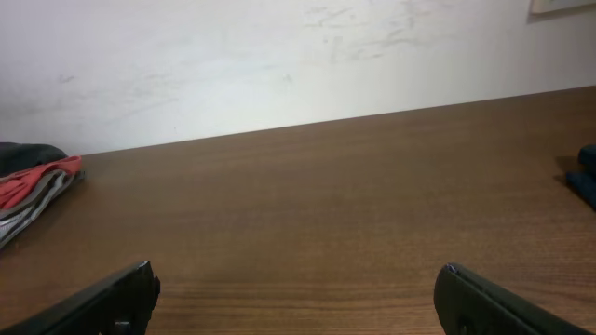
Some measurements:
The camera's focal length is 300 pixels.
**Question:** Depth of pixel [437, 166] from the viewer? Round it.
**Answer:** Roughly 42 cm.

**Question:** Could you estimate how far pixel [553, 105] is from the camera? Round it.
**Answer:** Roughly 51 cm.

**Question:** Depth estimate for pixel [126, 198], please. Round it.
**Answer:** Roughly 50 cm.

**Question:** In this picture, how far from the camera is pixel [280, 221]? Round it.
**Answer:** Roughly 38 cm.

